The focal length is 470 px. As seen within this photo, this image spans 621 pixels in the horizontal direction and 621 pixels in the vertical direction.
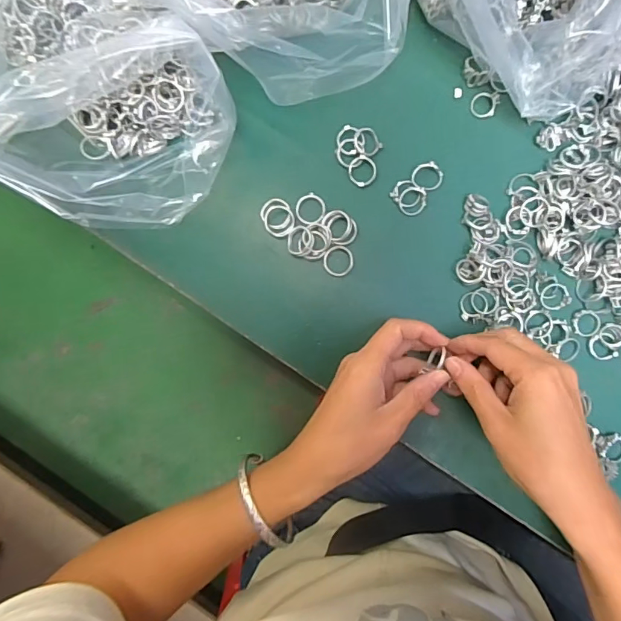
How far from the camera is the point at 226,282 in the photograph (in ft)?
1.192

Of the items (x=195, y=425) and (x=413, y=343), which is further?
(x=195, y=425)

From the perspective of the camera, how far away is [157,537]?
327 millimetres

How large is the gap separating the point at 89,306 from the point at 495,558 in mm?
981

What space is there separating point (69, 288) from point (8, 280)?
134 mm

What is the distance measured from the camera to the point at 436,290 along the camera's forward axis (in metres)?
0.353

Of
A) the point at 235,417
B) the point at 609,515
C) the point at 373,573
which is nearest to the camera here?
the point at 609,515

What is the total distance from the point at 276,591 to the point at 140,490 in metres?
0.854

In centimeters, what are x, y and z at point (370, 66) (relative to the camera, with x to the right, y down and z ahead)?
(4.3, -16.8, 32.6)

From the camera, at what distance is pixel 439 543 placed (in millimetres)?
416

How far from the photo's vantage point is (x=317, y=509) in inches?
18.45

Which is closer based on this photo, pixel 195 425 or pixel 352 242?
pixel 352 242

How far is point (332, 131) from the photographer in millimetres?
358

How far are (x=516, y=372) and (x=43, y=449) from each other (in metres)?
1.155

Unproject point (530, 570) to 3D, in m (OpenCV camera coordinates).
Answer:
(0.214, 0.250, 0.440)

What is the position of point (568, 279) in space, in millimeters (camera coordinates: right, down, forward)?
(194, -24, 342)

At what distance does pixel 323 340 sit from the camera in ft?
1.169

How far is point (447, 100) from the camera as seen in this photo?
354mm

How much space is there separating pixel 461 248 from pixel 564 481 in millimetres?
175

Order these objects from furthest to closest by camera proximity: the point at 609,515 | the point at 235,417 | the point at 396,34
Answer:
1. the point at 235,417
2. the point at 396,34
3. the point at 609,515

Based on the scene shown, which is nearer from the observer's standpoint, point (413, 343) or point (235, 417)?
point (413, 343)

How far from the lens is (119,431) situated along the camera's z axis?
1.122 meters

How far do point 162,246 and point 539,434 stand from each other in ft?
0.935
